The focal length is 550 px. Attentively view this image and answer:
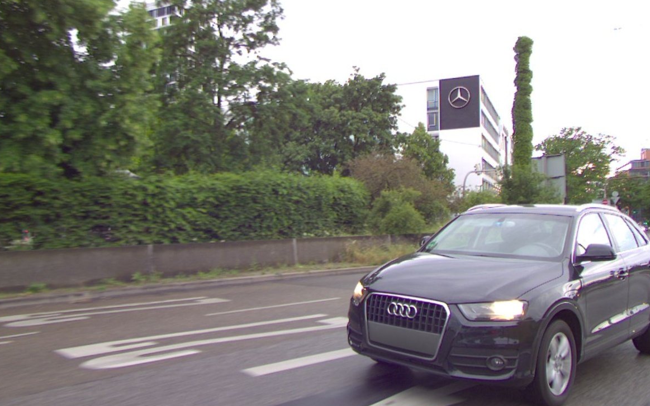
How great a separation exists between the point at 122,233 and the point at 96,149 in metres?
2.08

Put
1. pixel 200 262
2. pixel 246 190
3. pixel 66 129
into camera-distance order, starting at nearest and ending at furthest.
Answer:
1. pixel 66 129
2. pixel 200 262
3. pixel 246 190

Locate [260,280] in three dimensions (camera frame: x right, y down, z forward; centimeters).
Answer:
(-168, 192, 1414)

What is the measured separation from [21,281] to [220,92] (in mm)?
9499

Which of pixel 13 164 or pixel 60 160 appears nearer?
pixel 13 164

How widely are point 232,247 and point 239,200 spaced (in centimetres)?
186

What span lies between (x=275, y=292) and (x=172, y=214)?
4.39 metres

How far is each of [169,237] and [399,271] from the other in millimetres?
10571

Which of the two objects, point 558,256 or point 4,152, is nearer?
point 558,256

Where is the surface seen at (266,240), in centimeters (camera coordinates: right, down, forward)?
(-171, 106, 1593)

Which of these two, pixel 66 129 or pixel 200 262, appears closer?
pixel 66 129

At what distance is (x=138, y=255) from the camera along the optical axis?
12814mm

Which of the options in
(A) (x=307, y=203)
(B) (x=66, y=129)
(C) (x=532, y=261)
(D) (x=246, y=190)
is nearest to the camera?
(C) (x=532, y=261)

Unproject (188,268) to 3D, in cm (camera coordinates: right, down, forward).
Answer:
(-346, 160, 1370)

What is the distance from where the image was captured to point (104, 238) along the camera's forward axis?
519 inches

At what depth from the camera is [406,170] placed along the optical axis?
2632cm

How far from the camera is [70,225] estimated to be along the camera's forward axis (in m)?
12.4

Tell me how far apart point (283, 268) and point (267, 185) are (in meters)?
2.90

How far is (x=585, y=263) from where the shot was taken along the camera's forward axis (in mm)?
4884

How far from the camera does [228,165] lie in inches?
750

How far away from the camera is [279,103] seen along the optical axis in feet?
63.4

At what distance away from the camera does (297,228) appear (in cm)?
1890

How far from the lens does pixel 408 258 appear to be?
18.3 feet
